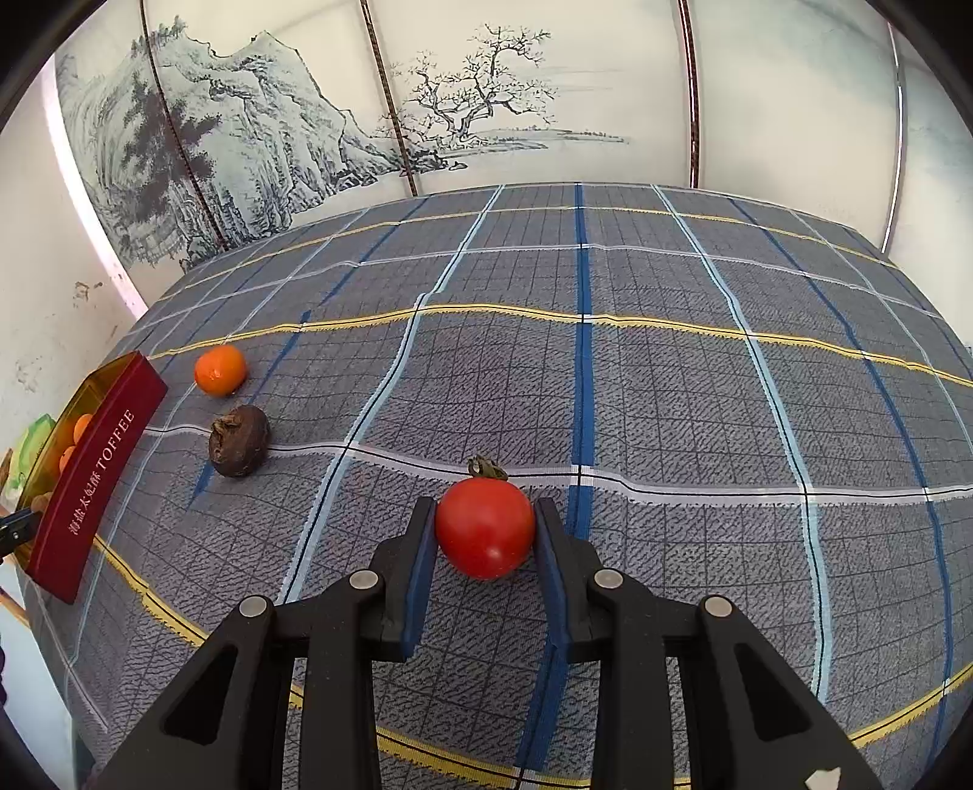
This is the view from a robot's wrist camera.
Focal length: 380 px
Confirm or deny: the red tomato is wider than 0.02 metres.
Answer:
yes
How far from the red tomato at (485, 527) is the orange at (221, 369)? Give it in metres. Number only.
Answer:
0.221
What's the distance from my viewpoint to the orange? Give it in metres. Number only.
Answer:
0.211
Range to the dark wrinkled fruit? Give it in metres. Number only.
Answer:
0.165
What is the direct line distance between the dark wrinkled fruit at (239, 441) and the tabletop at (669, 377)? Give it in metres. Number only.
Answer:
0.222
